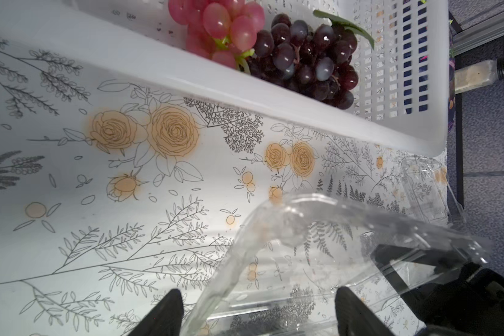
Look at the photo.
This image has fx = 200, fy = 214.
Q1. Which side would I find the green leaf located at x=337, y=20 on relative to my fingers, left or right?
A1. right

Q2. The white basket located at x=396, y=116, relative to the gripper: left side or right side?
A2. right

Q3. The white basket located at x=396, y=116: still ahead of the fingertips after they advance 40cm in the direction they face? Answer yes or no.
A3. no

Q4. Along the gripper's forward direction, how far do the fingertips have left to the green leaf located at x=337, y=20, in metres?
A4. 0.183

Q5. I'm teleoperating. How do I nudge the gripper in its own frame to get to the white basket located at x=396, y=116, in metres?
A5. right: 0.164, up: 0.042, forward: 0.184

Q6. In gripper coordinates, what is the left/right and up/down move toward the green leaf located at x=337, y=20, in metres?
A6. right: 0.079, up: 0.129

